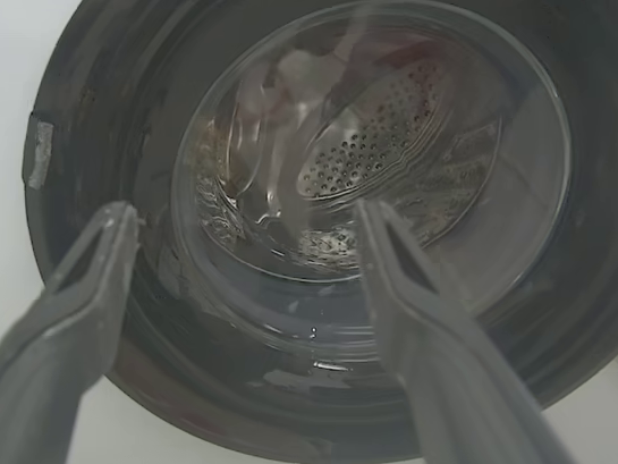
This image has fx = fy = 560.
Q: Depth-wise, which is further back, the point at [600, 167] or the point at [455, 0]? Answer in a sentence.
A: In terms of distance to the camera, between the point at [600, 167] and the point at [455, 0] the larger belongs to the point at [600, 167].
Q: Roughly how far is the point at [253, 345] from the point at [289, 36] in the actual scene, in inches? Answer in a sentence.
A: The distance separating the point at [253, 345] and the point at [289, 36] is roughly 10.0 inches.
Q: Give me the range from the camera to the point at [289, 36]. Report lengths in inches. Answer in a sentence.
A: The distance between the camera and the point at [289, 36] comes out to 14.2 inches.
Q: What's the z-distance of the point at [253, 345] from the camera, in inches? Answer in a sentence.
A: The distance from the camera to the point at [253, 345] is 18.7 inches.
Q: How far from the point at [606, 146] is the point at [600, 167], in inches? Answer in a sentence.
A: The point at [600, 167] and the point at [606, 146] are 0.7 inches apart.
